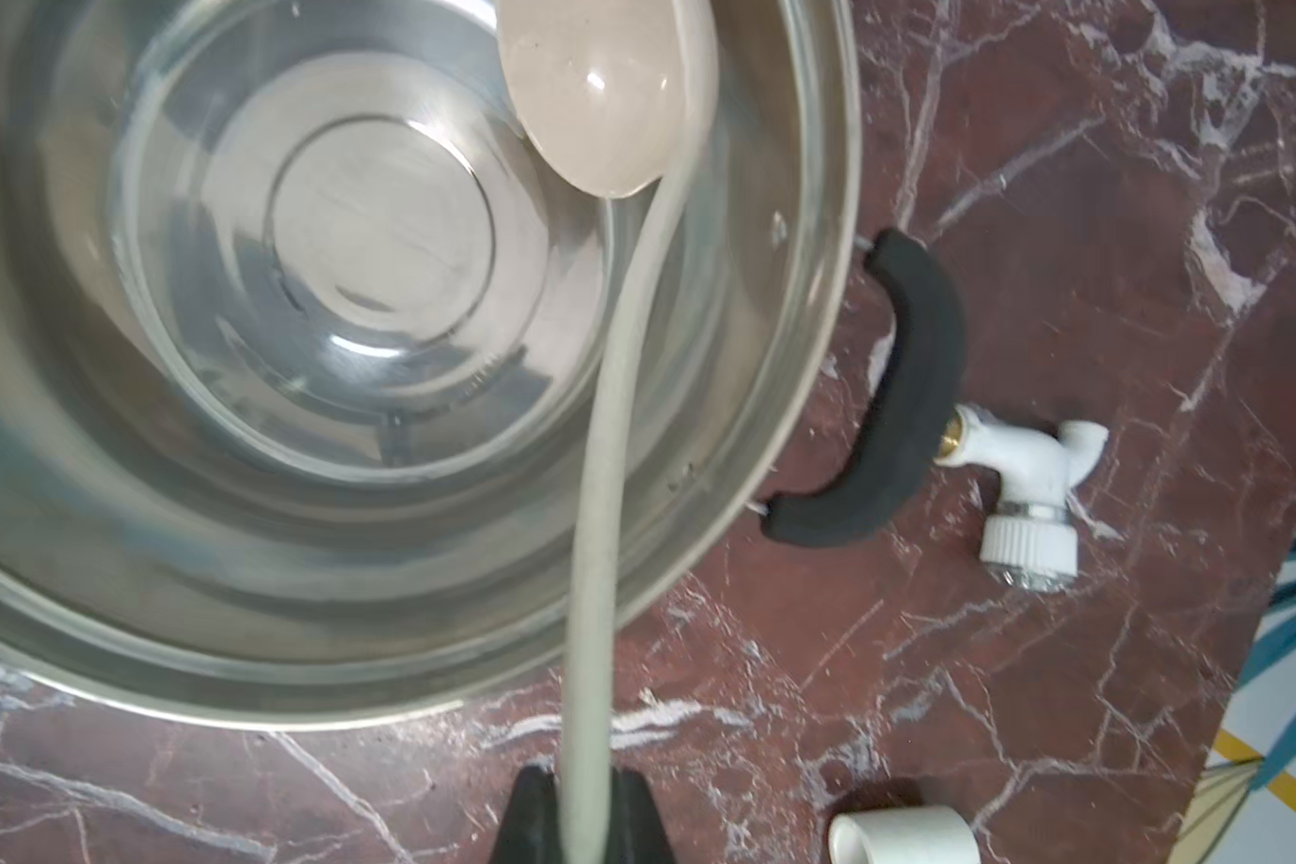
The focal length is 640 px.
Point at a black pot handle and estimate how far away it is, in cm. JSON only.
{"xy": [828, 517], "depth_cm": 17.0}
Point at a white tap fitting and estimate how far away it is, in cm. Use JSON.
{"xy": [1030, 536], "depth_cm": 30.1}
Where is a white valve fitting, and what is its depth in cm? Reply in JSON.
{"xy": [904, 855], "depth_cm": 29.7}
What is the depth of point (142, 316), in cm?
23.5
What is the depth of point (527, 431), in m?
0.27
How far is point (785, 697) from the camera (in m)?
0.31
